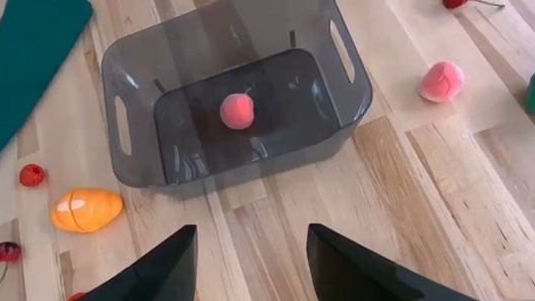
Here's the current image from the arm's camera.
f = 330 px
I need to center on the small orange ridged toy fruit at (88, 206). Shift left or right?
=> left
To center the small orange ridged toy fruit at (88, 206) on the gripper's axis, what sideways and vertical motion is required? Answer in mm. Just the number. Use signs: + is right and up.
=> [-140, -73]
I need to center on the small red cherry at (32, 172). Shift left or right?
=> left
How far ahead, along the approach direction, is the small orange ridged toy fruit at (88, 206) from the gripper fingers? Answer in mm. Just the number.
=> 182
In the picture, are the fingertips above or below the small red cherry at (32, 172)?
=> below
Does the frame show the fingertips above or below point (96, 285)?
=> above
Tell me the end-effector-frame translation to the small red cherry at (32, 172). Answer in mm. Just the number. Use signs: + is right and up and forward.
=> [-218, -57, 232]
